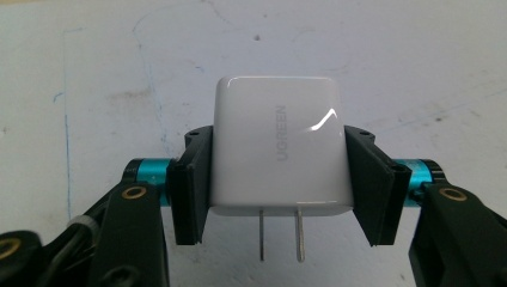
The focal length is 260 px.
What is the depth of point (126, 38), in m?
0.203
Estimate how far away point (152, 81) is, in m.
0.182
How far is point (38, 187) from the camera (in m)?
0.137
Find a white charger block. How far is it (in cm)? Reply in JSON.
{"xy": [280, 176], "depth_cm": 8.8}
